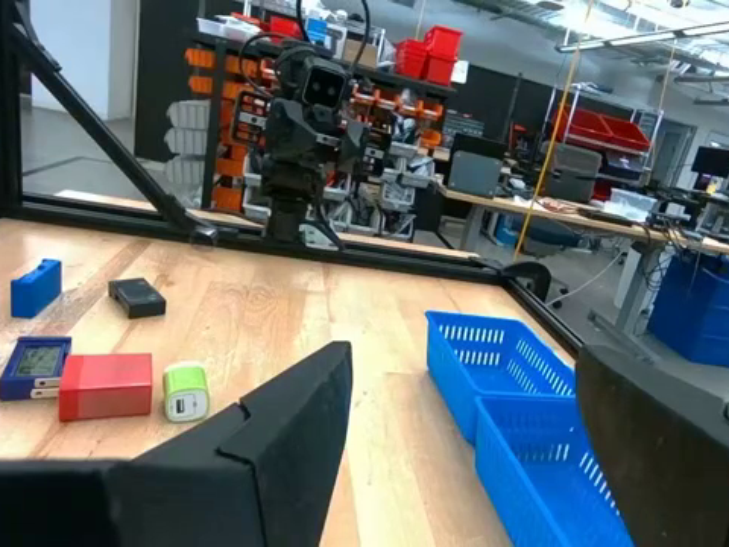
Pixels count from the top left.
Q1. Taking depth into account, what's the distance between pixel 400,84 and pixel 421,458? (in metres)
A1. About 2.121 m.

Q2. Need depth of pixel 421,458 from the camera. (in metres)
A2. I'd estimate 0.371 m.

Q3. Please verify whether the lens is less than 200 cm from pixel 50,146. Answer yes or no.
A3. no

